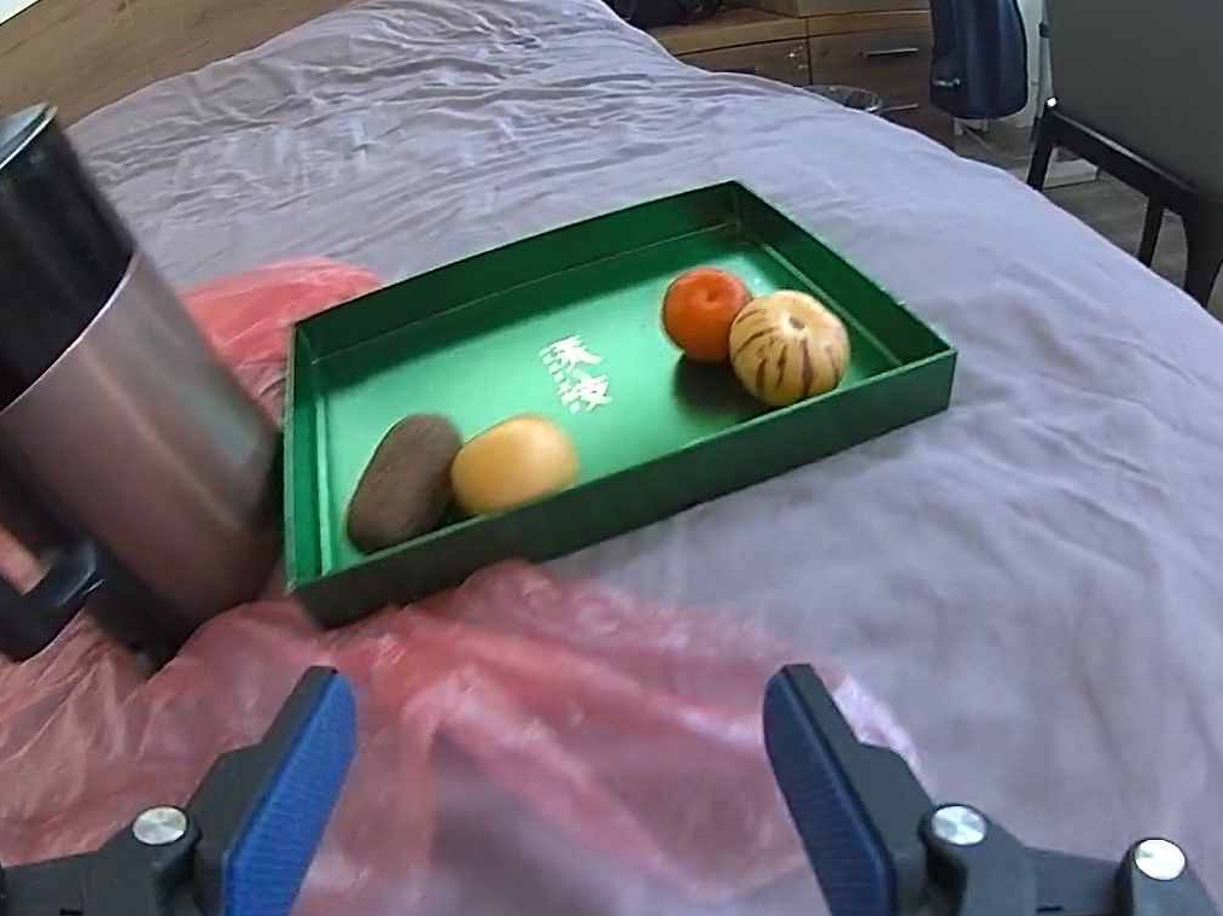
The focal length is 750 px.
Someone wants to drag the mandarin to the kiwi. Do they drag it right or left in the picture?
Left.
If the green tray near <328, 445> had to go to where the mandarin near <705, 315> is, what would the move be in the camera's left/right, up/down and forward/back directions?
Right: 19.0 cm, up: 5.9 cm and back: 4.0 cm.
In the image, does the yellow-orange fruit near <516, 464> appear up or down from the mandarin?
Down.
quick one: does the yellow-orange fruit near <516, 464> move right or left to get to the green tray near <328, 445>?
Left.
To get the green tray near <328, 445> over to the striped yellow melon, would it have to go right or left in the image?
Right.
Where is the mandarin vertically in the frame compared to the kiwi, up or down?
Up.
